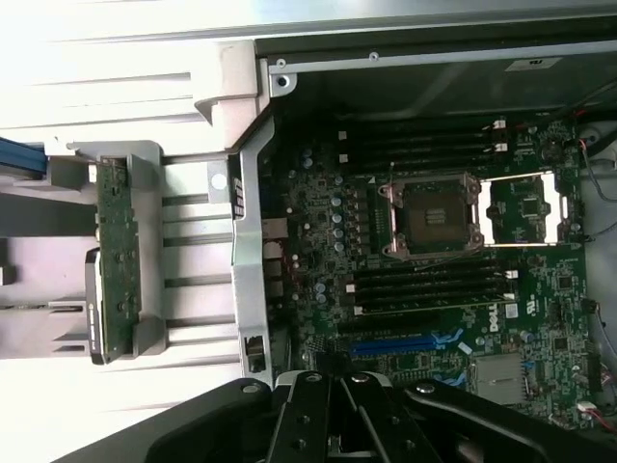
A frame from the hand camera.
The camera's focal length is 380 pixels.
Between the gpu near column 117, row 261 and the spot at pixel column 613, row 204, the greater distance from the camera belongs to the spot at pixel column 613, row 204.
